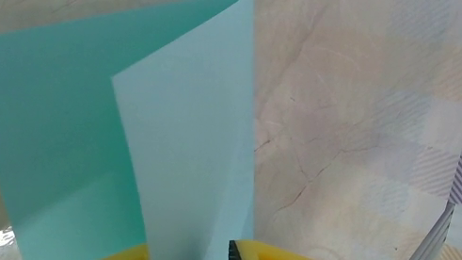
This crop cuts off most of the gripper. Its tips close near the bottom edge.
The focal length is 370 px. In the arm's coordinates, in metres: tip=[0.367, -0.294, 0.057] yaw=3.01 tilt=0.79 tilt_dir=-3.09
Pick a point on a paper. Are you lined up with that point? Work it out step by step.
Paper: pixel (157, 79)
Spot straight below the gripper: (120, 203)
Gap right in the picture ≈ 0.016 m
Gap up in the picture ≈ 0.037 m
Picture right, in the arm's axes = (cos(yaw), sin(yaw)) = (cos(3.01), sin(3.01)) = (-0.991, 0.131)
Picture up, in the arm's axes = (-sin(yaw), cos(yaw)) = (-0.131, -0.991)
Move = gap right · picture right + gap up · picture up = 0.016 · (-0.991, 0.131) + 0.037 · (-0.131, -0.991) = (-0.021, -0.035) m
Goal = tip + move = (0.367, -0.294) + (-0.021, -0.035) = (0.346, -0.329) m
Distance to move = √((-0.021)² + (-0.035)²) = 0.041 m
Lined up (within 0.02 m)? 0.041 ≥ 0.02, so no
